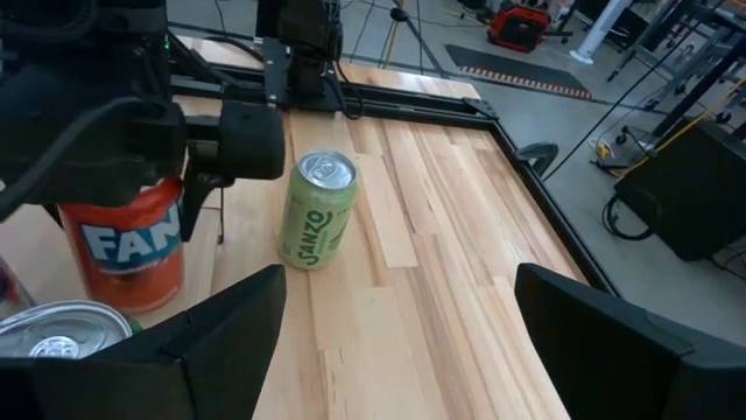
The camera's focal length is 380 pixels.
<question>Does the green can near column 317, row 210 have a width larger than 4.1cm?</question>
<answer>yes</answer>
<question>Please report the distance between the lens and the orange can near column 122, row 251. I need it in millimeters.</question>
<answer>224mm.</answer>
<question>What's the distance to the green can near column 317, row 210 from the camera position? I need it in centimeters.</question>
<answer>Around 33.9cm.</answer>
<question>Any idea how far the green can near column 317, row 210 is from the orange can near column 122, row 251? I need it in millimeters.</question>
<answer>Best guess: 155mm.</answer>
